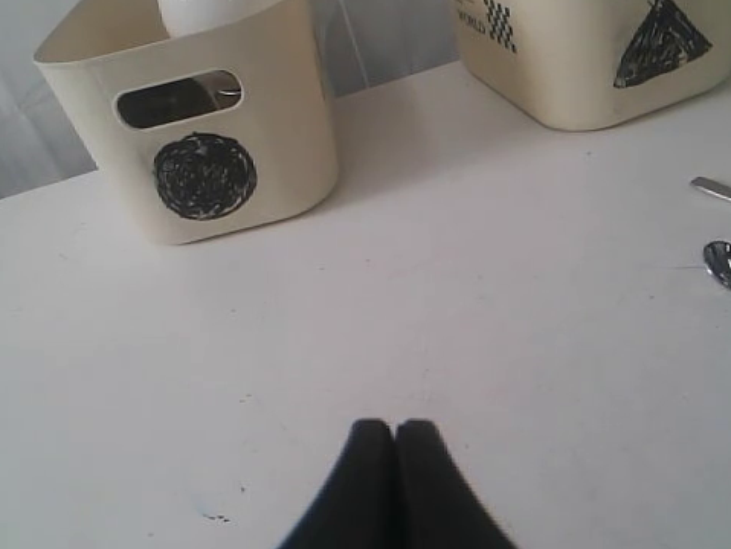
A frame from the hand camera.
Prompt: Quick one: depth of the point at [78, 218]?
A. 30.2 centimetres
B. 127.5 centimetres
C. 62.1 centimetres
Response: C

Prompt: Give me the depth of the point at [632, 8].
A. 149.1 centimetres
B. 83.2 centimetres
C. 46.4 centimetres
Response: C

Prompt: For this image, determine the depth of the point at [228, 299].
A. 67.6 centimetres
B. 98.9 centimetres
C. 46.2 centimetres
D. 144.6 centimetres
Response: C

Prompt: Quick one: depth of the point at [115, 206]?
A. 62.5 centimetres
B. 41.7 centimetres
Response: A

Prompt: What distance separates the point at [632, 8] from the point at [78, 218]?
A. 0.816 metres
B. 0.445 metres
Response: B

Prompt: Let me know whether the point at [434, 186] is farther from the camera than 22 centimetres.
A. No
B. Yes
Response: B

